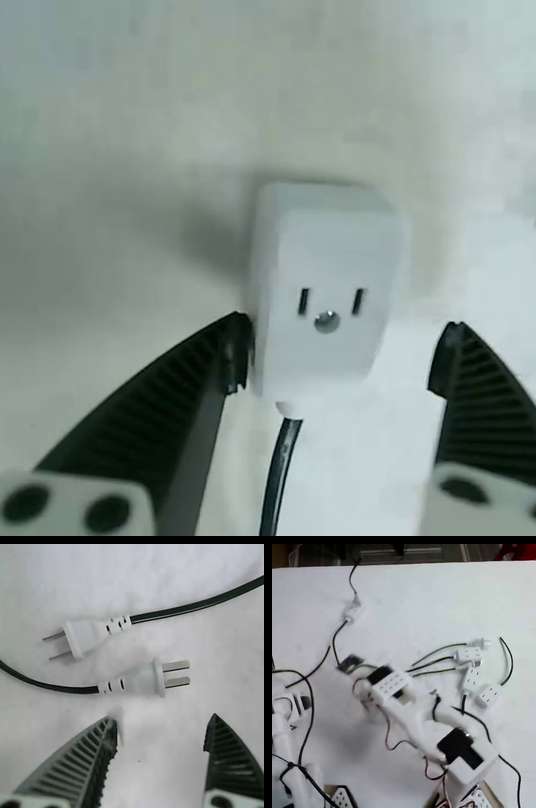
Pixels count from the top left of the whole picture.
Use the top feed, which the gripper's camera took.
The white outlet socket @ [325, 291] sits 0.113m from the camera.
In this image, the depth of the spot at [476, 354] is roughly 0.115m.
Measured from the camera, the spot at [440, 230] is 0.126m away.
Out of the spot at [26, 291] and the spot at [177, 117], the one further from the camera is the spot at [26, 291].
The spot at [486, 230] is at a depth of 0.125m.
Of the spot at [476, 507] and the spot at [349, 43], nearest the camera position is the spot at [476, 507].
